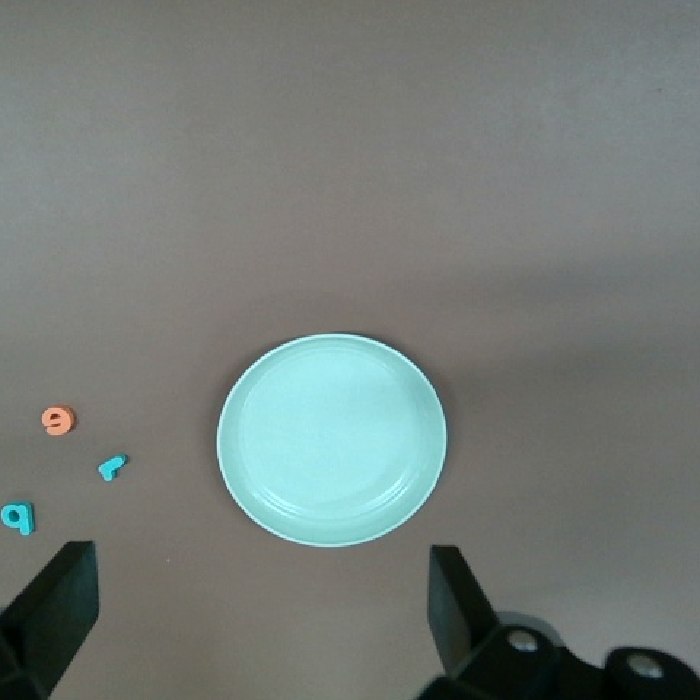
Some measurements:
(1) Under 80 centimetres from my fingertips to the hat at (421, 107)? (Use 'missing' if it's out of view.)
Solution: missing
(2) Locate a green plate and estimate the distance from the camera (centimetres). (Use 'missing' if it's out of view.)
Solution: (330, 439), 50.9 centimetres
